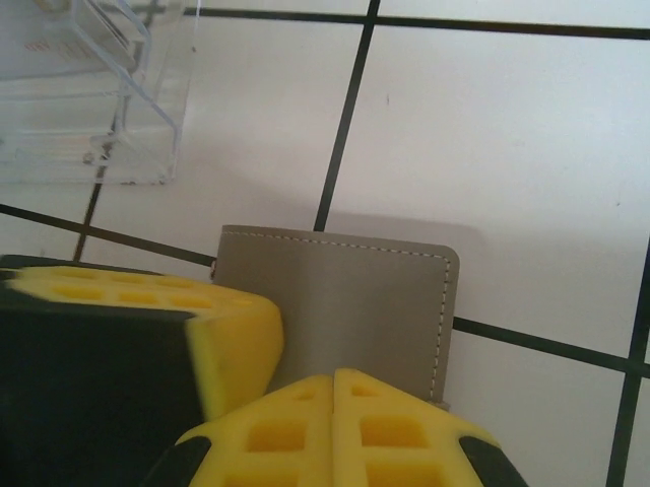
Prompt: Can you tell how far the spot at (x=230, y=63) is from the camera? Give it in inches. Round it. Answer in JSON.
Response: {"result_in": 6}

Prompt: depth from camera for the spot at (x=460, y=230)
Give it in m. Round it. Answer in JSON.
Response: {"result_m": 0.13}

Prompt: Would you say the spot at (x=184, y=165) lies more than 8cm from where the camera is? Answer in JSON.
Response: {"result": true}

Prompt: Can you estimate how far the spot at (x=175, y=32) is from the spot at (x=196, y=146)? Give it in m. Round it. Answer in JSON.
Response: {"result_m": 0.05}

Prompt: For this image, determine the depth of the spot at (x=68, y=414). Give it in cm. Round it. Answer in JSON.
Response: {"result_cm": 7}

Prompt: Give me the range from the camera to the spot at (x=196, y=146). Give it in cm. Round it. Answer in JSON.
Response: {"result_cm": 16}

